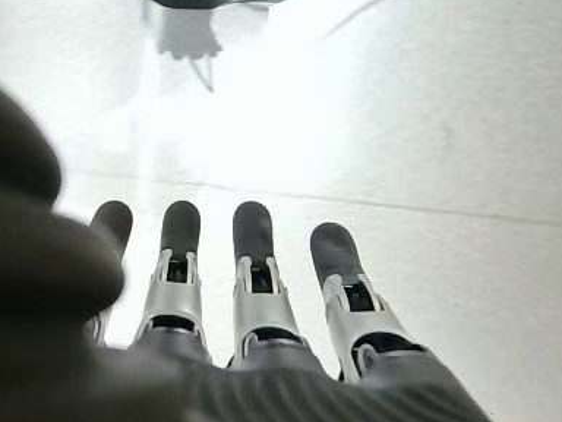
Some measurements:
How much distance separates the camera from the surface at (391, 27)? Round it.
approx. 23 inches
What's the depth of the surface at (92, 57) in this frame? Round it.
approx. 21 inches
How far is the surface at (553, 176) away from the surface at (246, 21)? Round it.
approx. 18 inches
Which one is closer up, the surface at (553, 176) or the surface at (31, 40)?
the surface at (31, 40)
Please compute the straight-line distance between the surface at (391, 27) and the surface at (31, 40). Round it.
approx. 18 inches
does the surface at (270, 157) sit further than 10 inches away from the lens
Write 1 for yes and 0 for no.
1
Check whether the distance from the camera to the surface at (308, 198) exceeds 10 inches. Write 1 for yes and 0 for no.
1
